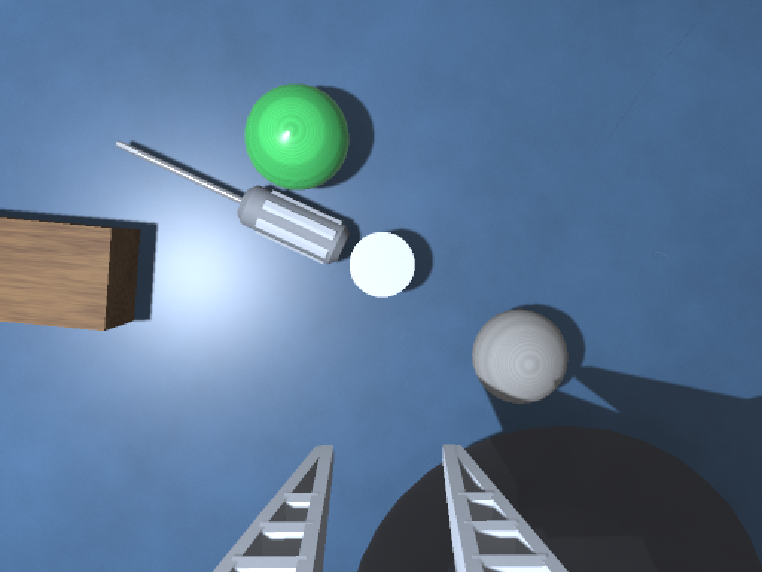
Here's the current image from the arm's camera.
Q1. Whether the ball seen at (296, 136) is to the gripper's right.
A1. no

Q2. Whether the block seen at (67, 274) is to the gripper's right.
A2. no

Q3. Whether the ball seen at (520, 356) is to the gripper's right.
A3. yes

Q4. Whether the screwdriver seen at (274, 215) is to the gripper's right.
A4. no

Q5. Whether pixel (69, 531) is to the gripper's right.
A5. no

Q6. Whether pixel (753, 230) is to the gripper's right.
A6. yes

